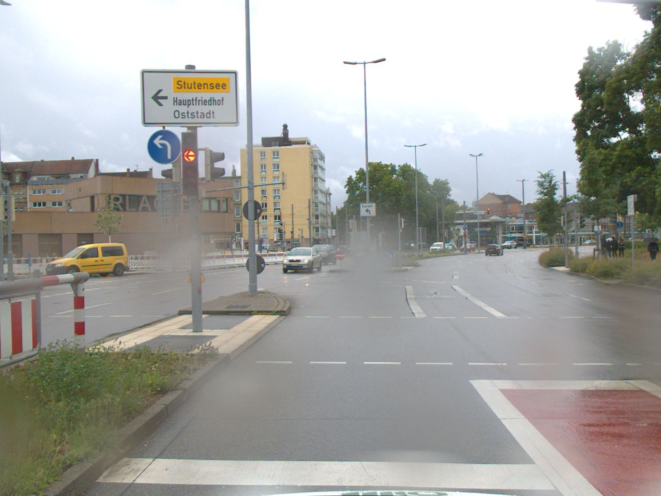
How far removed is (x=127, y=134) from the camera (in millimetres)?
11818

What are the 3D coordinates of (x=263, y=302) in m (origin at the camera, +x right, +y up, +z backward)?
(-1.73, -1.35, -17.30)

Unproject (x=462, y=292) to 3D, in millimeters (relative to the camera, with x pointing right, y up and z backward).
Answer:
(4404, -1418, -22041)

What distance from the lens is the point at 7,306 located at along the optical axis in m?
6.65

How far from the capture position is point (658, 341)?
34.9 feet

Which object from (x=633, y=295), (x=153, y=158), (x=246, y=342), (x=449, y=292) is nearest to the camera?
(x=246, y=342)

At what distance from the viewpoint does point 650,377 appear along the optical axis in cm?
775

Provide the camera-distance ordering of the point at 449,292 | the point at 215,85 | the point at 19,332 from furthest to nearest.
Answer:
1. the point at 449,292
2. the point at 215,85
3. the point at 19,332

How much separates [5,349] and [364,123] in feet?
115

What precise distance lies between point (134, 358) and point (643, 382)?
19.3 ft

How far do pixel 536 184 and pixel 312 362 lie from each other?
46.2 metres

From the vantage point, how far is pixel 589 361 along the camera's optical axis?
8970 mm

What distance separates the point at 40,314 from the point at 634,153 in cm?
4472

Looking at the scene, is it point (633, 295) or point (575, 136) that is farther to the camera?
point (575, 136)

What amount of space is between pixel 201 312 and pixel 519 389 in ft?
30.8

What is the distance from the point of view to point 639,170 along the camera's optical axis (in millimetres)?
43921

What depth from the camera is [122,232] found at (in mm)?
51469

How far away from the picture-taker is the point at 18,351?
6.81m

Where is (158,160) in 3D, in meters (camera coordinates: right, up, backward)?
(-3.06, 1.47, -11.99)

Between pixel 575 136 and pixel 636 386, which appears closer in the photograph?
pixel 636 386

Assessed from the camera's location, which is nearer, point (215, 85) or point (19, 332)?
point (19, 332)

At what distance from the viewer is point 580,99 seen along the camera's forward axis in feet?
175

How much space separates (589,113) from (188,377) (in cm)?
4762
